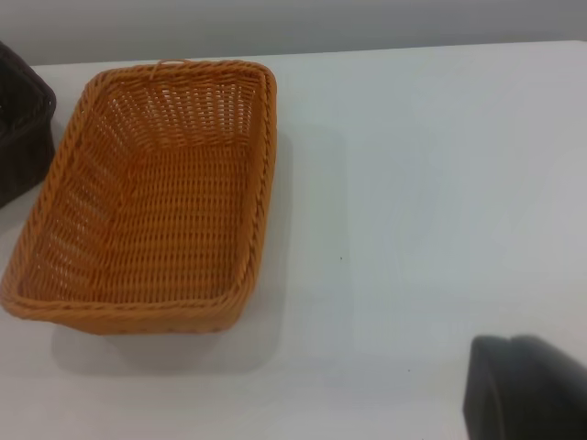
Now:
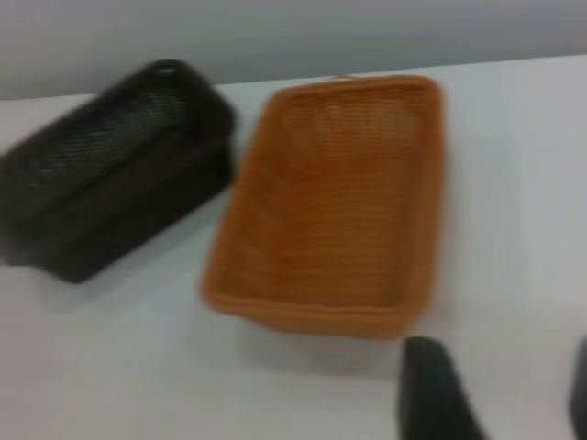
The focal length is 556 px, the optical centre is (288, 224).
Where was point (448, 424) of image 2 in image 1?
on the gripper
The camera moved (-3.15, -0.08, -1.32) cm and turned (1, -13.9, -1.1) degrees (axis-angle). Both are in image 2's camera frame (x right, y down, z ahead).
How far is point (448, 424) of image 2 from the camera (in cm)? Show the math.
Match in image 1: it moves with the camera, so can't triangulate
Depth: about 8.2 cm
